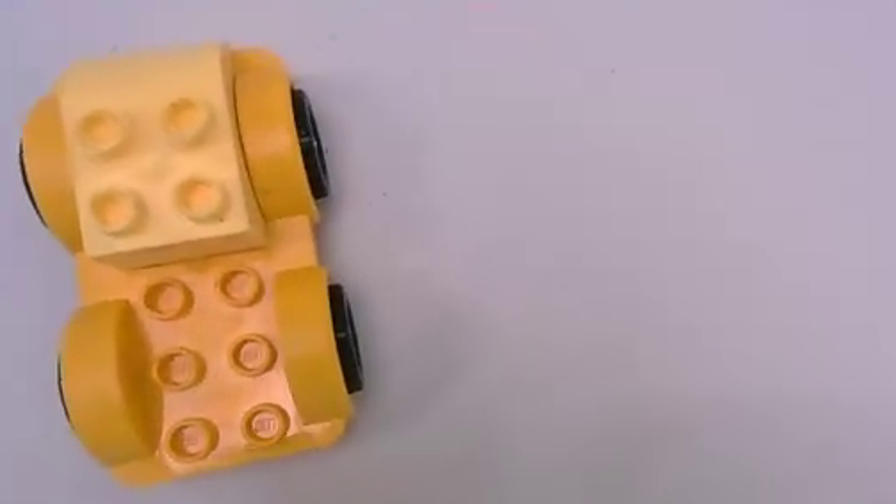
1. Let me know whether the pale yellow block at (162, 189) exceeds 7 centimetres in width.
no
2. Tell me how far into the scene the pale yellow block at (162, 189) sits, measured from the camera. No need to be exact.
approximately 14 centimetres
